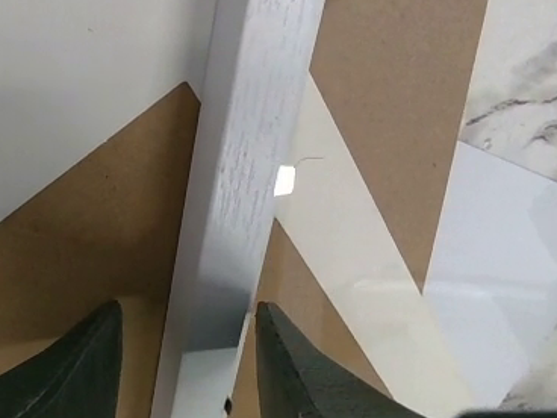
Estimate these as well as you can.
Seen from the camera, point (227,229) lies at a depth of 0.134 metres.
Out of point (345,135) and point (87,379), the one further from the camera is point (345,135).
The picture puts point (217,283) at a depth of 0.139 metres.
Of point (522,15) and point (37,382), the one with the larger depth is point (522,15).
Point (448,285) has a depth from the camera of 0.198 metres.
